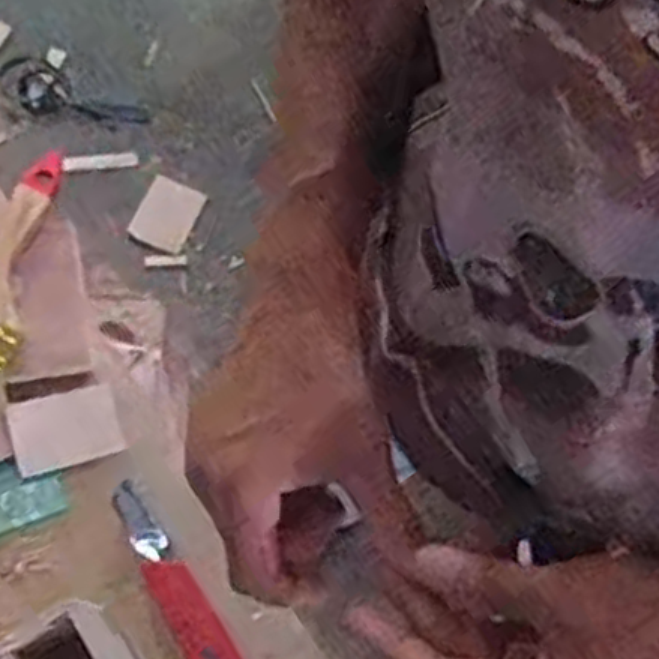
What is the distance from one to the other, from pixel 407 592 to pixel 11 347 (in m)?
0.350

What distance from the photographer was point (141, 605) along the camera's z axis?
603mm

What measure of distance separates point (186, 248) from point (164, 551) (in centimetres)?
98.6

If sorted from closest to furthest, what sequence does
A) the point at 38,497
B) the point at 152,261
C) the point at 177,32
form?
the point at 38,497 < the point at 152,261 < the point at 177,32

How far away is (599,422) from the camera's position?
35.5cm

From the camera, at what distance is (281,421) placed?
39.2 centimetres

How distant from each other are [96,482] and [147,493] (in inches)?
1.54

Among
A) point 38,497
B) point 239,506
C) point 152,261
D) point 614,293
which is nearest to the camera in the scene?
point 614,293

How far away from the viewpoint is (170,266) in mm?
1533

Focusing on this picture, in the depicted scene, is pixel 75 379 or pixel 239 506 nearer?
pixel 239 506

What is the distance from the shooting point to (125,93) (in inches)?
64.25

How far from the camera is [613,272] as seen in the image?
0.317 meters

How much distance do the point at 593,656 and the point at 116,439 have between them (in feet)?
1.220

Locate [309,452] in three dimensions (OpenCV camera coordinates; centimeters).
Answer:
(-0.8, 5.0, 39.2)

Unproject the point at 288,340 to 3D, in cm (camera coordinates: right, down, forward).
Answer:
(-1.7, 0.4, 40.1)

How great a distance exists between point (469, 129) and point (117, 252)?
127.1cm

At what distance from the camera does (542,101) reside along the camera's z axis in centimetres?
27.9

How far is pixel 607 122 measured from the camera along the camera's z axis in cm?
27.0

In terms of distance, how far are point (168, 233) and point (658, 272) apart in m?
1.306

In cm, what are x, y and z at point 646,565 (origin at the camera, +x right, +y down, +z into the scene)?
(11.8, 8.8, 36.5)

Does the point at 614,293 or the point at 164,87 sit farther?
the point at 164,87

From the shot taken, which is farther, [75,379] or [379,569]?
[75,379]

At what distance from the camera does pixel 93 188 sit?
5.070 ft
